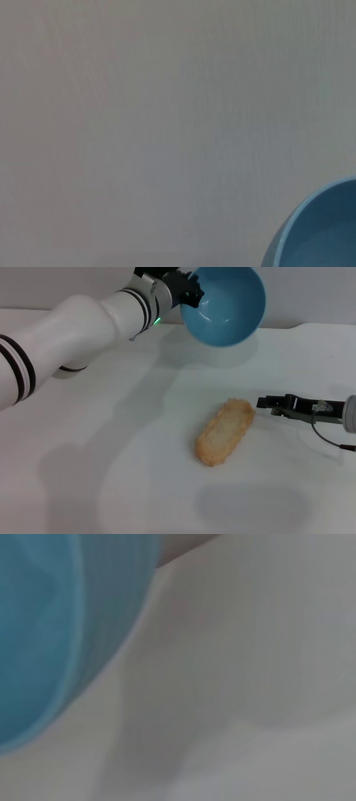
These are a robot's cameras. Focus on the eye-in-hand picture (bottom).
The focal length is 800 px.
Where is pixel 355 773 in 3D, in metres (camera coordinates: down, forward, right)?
(0.043, 0.317, 0.071)

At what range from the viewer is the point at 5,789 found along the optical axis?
497 millimetres

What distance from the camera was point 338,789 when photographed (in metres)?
0.320

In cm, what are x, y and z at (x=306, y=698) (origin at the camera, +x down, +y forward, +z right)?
(1.4, 35.2, 5.7)

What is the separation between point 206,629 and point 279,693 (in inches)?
2.73

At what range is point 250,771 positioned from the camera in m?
0.360

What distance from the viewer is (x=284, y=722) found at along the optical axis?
35.6 centimetres

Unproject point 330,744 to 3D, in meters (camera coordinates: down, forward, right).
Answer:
(0.033, 0.332, 0.064)

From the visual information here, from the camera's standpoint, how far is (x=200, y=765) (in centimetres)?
38.6

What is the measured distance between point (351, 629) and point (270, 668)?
47 millimetres

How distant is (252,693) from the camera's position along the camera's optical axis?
379 millimetres

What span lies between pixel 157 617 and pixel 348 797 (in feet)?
0.581

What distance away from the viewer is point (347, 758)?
12.71 inches

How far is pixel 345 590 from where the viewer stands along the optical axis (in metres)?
0.356

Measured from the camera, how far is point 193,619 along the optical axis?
0.429 meters

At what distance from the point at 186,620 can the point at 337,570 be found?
0.099 meters
